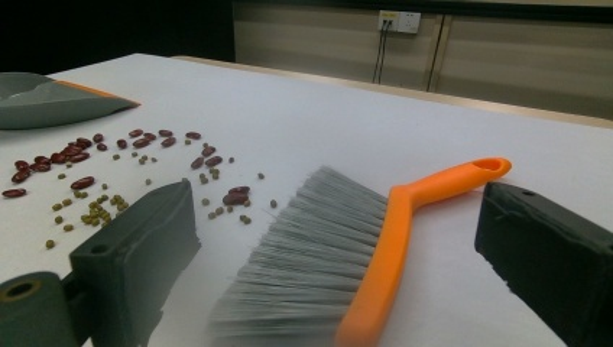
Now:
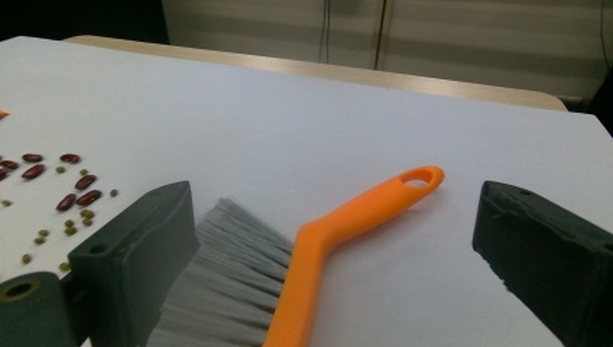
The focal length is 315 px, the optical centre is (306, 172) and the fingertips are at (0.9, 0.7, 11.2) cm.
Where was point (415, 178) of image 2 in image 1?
[486, 164]
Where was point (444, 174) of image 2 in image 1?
[511, 164]
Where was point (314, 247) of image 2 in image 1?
[405, 202]
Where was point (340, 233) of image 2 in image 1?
[425, 195]
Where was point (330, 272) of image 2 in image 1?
[415, 226]
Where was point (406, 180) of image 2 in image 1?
[479, 165]
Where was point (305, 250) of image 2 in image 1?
[399, 202]
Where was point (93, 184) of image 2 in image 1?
[214, 153]
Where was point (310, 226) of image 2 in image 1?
[400, 187]
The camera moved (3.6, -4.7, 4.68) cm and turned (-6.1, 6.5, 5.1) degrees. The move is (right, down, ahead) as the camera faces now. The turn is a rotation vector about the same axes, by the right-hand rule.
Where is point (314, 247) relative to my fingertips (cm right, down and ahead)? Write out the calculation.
Match in image 1: (405, 202)
Lens distortion: small
Corrected for the turn = (405, 202) rotated by (6.1, -6.5, -5.1) degrees = (367, 161)
Parallax in y = 161 - 247 = -86 px
Pixels from centre = 161 - 172 = -11 px
Depth = (focal length * move down - pixels from centre * move ahead) / parallax = (315 * (-4.7) - (-11) * 4.68) / (-86) = (-1480.5 - (-51.48)) / (-86) = -1429.02 / (-86) = 16.6 cm
Right of the camera = (x - centre x) * depth / focal length = (314 - 306) * 16.6 / 315 = 0.4 cm
Down from the camera = (y - centre y) * depth / focal length = (247 - 172) * 16.6 / 315 = 4.0 cm
From the fingertips = (right, down, depth) - fingertips = (0.4, 4.0, 16.6) - (0.9, 0.7, 11.2) = (-0.5, 3.3, 5.4) cm
Between the fingers? no
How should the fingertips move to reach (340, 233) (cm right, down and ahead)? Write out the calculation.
Match in image 1: (425, 195)
Lens distortion: small
Corrected for the turn = (425, 195) rotated by (6.1, -6.5, -5.1) degrees = (386, 152)
Parallax in y = 152 - 233 = -81 px
Pixels from centre = 152 - 172 = -20 px
Depth = (focal length * move down - pixels from centre * move ahead) / parallax = (315 * (-4.7) - (-20) * 4.68) / (-81) = (-1480.5 - (-93.6)) / (-81) = -1386.9 / (-81) = 17.1 cm
Right of the camera = (x - centre x) * depth / focal length = (340 - 306) * 17.1 / 315 = 1.8 cm
Down from the camera = (y - centre y) * depth / focal length = (233 - 172) * 17.1 / 315 = 3.3 cm
From the fingertips = (right, down, depth) - fingertips = (1.8, 3.3, 17.1) - (0.9, 0.7, 11.2) = (0.9, 2.6, 5.9) cm
Between the fingers? no
